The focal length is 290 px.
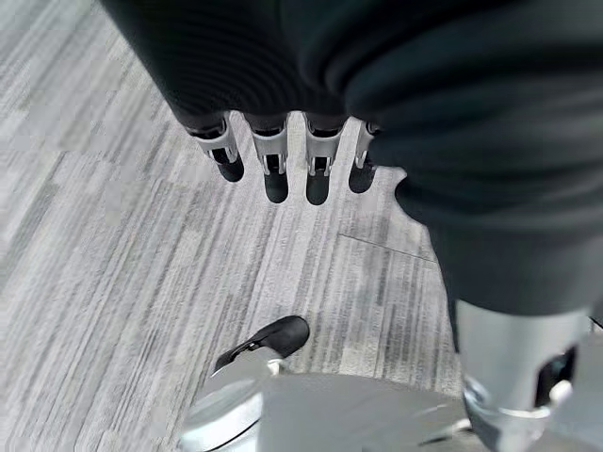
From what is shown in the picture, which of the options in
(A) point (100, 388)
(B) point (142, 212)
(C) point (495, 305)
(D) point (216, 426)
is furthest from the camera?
(B) point (142, 212)

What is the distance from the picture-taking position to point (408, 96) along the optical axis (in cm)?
5.0

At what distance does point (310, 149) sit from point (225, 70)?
76 mm

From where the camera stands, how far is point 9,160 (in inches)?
21.54

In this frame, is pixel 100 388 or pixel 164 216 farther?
pixel 164 216

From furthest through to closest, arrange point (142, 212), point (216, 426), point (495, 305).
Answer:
point (142, 212) → point (216, 426) → point (495, 305)

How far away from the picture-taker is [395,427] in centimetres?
16.2

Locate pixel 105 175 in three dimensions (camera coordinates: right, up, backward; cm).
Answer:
(-39.1, 13.1, -56.8)

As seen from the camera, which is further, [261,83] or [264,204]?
[264,204]

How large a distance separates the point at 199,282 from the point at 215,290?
3.2 centimetres

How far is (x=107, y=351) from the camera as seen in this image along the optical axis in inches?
19.13

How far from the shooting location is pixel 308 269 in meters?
0.57

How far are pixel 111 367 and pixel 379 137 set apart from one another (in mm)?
580

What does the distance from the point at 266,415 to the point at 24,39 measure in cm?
91.3

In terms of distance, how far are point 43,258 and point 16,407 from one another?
23.6 centimetres

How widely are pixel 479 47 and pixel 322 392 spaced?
22.9 centimetres

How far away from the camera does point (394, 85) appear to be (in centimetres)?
5.0

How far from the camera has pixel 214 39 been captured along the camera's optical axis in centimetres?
6.3

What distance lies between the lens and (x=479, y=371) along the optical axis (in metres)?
0.08

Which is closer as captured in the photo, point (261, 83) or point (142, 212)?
point (261, 83)

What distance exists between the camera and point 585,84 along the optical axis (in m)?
0.04

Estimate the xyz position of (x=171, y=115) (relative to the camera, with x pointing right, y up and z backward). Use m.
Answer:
(-0.291, 0.271, -0.623)

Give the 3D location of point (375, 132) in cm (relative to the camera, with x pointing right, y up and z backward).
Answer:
(2.0, 3.4, -8.9)
